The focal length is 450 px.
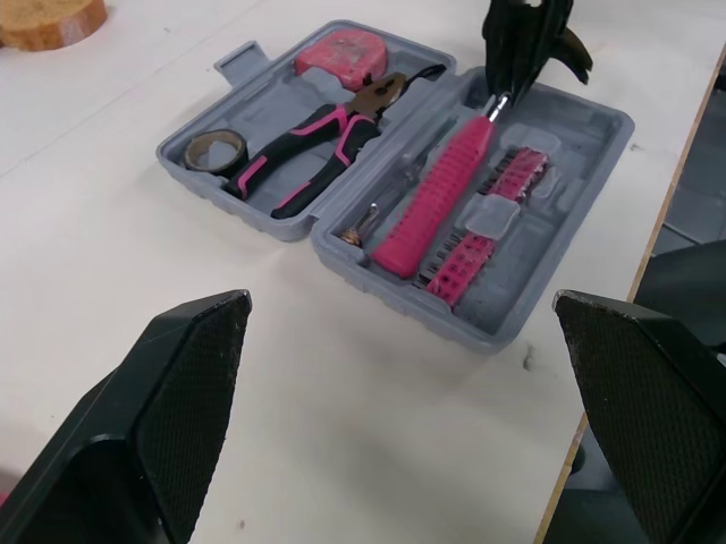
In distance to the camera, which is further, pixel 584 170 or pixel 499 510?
pixel 584 170

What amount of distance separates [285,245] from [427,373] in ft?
0.364

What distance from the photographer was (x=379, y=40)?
0.349 m

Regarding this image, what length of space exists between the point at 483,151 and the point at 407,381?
15.1cm

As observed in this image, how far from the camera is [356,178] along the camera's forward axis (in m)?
0.271

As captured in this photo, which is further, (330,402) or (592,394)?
(330,402)

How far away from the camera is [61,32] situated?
40.0 cm

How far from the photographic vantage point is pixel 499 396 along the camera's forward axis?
0.209 metres

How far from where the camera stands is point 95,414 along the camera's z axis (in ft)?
0.188

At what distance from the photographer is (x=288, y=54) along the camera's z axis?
34.7 centimetres

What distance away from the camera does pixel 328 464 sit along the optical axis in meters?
0.195

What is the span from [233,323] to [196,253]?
7.41 inches

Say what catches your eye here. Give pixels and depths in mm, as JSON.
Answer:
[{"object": "pink-handled hammer", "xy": [437, 193], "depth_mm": 259}, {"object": "pink tape measure", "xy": [336, 51], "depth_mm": 345}, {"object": "tape roll", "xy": [216, 147], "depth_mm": 303}, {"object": "pink-handled pliers", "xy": [348, 143], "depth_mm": 290}]

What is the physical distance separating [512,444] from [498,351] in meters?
0.042

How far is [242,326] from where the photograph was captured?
0.312 feet

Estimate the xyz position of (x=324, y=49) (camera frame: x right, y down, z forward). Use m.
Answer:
(-0.036, -0.175, 0.348)

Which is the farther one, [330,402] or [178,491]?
[330,402]

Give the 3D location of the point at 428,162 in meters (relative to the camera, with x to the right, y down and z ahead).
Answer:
(0.037, -0.069, 0.282)
